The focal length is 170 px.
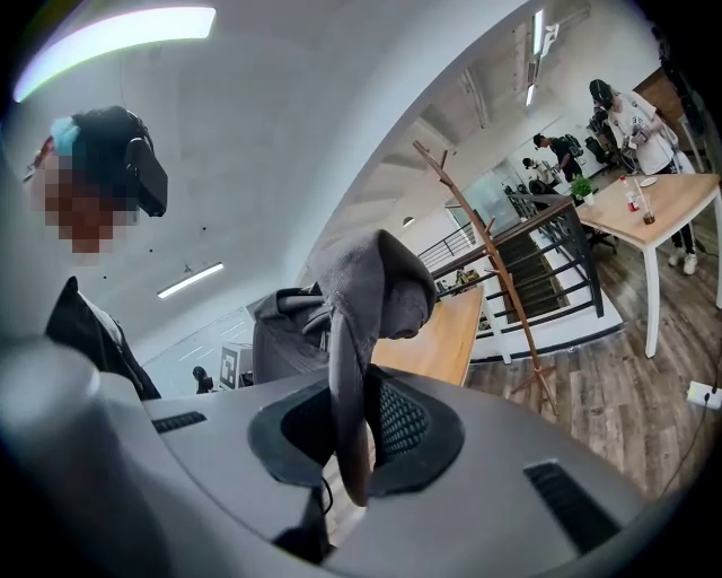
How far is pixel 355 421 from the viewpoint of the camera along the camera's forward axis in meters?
0.078

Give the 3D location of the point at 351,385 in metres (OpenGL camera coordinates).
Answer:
(-0.005, -0.050, -0.080)

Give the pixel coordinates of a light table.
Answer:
[660, 199]

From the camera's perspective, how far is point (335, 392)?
0.077 m

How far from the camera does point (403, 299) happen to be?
0.106 metres

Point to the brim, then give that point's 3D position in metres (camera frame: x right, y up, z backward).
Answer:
(346, 395), at (-0.008, -0.055, -0.078)

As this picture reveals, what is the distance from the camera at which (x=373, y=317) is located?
93mm

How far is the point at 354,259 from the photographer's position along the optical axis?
0.097 metres

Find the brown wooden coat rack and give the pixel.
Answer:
(498, 264)

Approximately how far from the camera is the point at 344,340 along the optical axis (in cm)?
8.3

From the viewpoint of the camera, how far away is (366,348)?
0.288 ft

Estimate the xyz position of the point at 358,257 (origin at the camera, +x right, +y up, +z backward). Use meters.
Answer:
(-0.002, 0.017, -0.097)

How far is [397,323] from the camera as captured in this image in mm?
105
